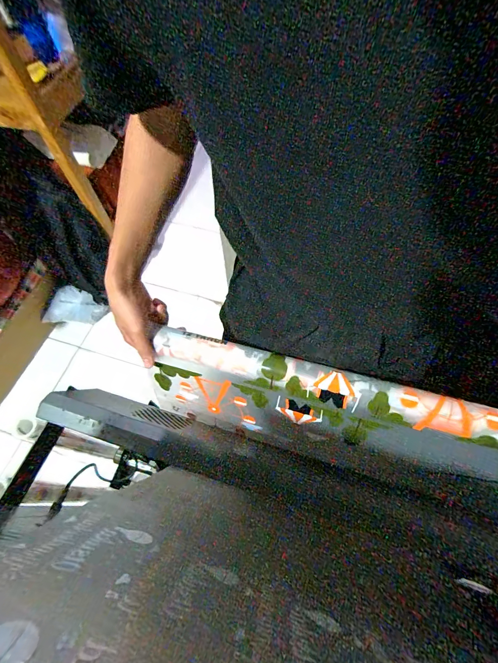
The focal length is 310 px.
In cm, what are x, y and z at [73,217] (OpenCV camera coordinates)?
(-69.4, -45.0, 124.5)

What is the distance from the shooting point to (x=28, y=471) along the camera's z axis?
1.603ft

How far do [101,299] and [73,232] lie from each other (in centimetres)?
28.7

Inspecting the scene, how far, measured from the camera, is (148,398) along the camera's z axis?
150.5cm

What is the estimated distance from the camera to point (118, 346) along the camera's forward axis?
1.484 m

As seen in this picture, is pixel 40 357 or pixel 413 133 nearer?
pixel 413 133

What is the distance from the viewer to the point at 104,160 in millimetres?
1181

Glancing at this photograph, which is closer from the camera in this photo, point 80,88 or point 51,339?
point 80,88

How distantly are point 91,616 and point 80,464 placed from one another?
1.070 metres

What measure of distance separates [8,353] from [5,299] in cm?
21.8

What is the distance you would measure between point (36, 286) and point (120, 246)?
1021 mm

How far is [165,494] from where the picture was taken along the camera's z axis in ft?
1.688

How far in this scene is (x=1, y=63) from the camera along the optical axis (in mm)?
788

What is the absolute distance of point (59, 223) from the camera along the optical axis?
1.207 m

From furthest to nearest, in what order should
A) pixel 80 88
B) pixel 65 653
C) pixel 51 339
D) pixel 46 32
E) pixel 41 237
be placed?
pixel 51 339 > pixel 41 237 > pixel 80 88 > pixel 46 32 > pixel 65 653

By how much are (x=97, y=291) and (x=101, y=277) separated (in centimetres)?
6.4

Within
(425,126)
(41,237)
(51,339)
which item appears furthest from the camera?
(51,339)

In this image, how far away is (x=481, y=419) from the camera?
1.278 feet

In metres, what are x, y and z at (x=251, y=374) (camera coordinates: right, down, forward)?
(0.004, 0.063, 0.467)

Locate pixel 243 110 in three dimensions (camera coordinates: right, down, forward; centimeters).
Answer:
(-0.7, -28.4, 40.4)

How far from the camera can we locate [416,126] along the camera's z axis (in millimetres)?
360

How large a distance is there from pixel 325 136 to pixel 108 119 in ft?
3.607

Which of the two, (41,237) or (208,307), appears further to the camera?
(208,307)
